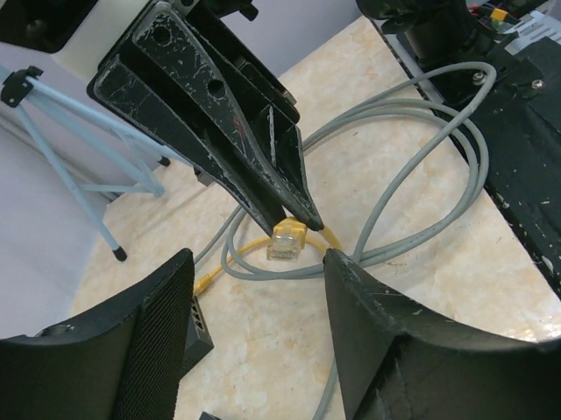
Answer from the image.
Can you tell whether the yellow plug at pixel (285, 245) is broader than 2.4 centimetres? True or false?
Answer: false
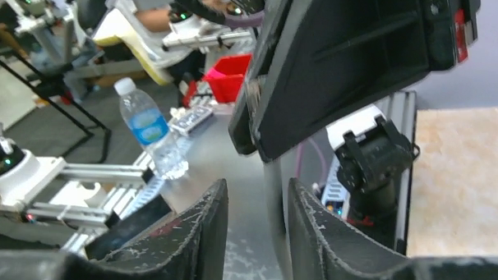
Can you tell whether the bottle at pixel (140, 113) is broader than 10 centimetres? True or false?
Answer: false
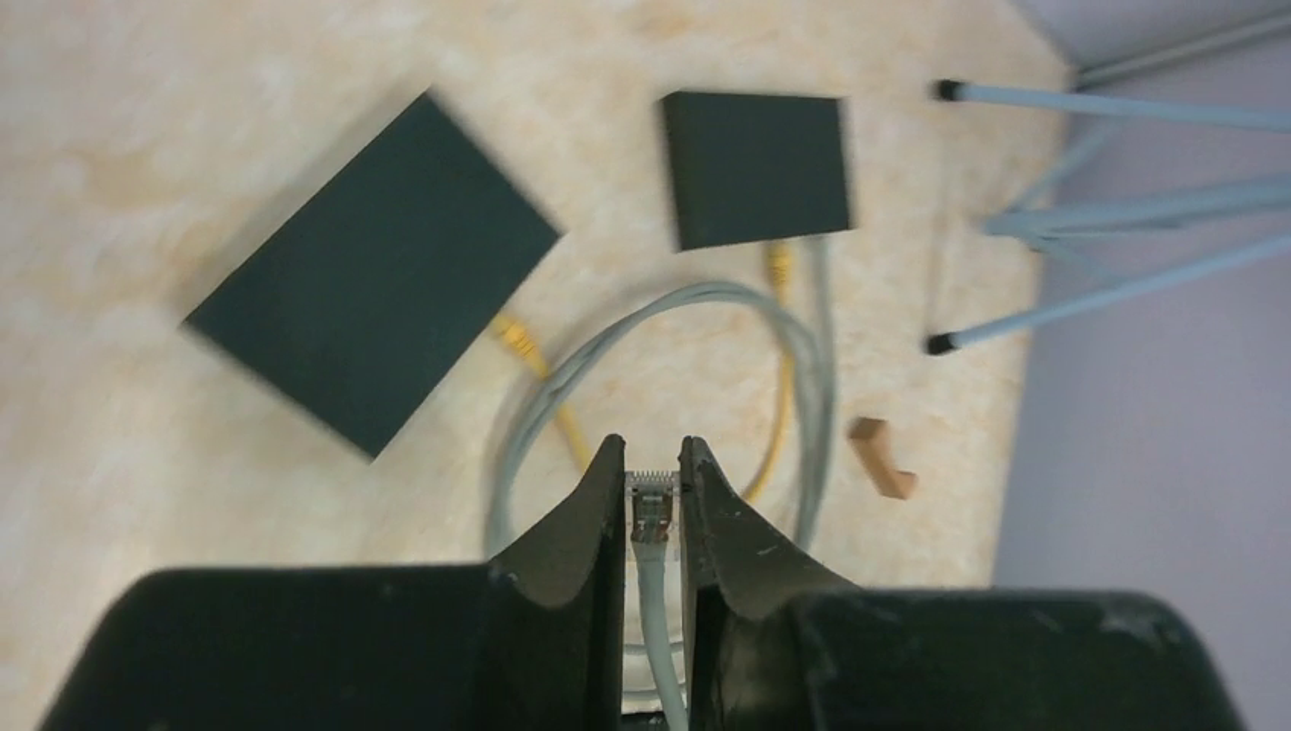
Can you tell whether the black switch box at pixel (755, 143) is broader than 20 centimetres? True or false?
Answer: false
